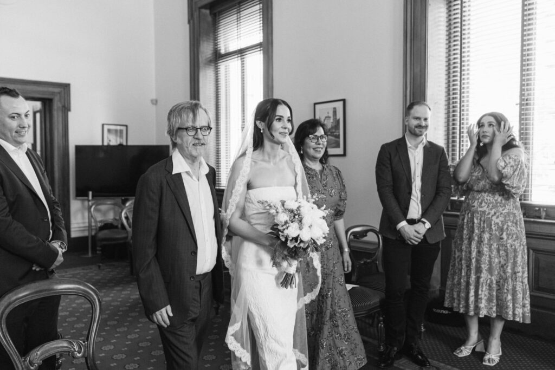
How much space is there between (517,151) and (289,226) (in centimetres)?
213

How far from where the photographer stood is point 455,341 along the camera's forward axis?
3.81 meters

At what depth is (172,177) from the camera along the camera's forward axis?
6.84ft

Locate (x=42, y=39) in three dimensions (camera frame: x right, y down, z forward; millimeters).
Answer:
(-3714, -2299, 7410)

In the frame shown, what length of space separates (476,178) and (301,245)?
6.47ft

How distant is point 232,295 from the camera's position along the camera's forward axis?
2461 millimetres

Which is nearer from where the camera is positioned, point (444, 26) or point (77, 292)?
point (77, 292)

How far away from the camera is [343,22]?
16.6 feet

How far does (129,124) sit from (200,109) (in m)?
6.76

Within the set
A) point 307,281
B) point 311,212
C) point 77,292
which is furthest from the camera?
point 307,281

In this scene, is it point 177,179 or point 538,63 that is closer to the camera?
point 177,179

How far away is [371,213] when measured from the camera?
191 inches

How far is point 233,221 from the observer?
240 cm

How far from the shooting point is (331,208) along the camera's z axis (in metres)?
3.25

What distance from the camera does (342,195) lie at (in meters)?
3.34

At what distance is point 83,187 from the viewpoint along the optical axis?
7590 mm

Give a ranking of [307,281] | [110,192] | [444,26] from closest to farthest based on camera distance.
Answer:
1. [307,281]
2. [444,26]
3. [110,192]

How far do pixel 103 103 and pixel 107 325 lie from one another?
15.8 feet

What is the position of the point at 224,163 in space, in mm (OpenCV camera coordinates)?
(-853, -341, 7586)

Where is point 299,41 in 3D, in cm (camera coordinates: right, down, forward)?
(26, -172, 562)

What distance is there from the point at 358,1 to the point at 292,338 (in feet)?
12.3

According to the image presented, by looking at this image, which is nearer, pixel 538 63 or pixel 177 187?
pixel 177 187

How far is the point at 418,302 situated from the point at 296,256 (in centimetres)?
162
